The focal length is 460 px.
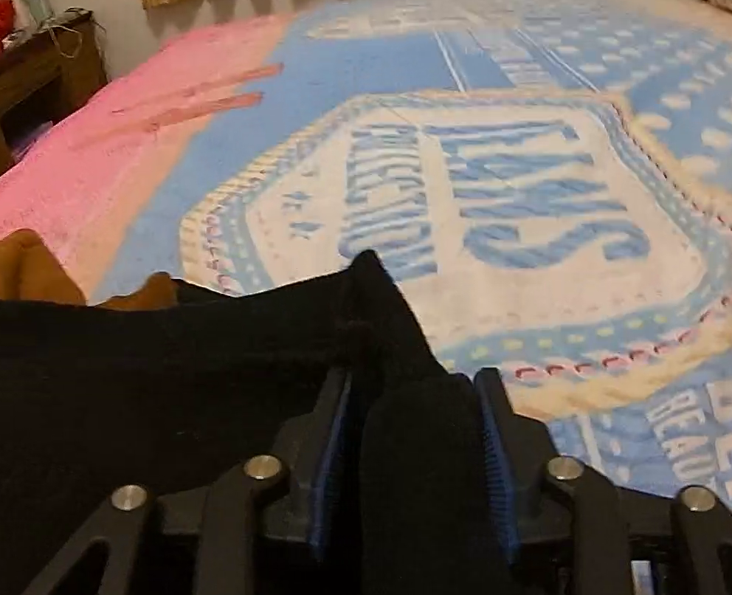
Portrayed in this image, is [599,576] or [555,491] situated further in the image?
[555,491]

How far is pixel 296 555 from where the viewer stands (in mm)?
69

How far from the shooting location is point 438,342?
6.46 inches

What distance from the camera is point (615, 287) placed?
0.548 ft

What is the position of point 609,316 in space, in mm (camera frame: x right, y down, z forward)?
(93, 8, 157)

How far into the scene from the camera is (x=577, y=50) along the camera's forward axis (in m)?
0.415

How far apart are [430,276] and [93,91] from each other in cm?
216.2

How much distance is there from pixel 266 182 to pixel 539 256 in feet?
0.586

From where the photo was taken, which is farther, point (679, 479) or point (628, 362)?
point (628, 362)

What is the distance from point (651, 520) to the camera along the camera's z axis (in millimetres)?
64

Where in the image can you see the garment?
(76,399)

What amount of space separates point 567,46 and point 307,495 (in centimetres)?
53.8

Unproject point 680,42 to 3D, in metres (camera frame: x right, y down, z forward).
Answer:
(0.418, -0.340, 0.429)

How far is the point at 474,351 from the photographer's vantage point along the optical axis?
15.8cm

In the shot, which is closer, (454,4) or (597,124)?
(597,124)

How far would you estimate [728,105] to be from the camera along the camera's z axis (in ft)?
0.910

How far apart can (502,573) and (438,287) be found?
0.126 meters

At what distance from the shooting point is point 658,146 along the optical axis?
0.241 m
